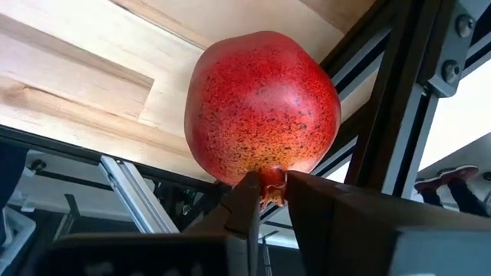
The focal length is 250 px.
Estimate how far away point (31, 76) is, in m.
0.165
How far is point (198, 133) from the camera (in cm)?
11.0
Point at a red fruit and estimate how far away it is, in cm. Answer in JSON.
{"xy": [261, 115], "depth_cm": 10.2}
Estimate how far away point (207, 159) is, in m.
0.113
